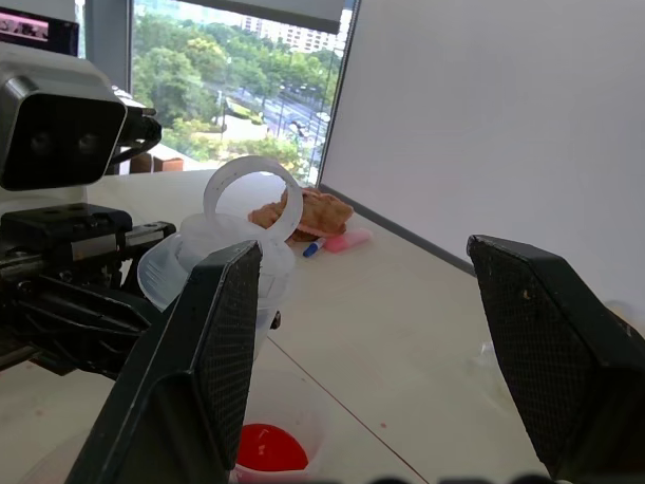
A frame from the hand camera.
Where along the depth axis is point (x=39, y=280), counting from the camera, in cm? 14 cm
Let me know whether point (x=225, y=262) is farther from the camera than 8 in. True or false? False
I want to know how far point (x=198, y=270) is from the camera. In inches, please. 3 in
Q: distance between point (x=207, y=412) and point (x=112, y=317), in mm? 79 mm
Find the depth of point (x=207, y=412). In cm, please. 6 cm
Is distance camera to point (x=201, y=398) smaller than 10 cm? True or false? True
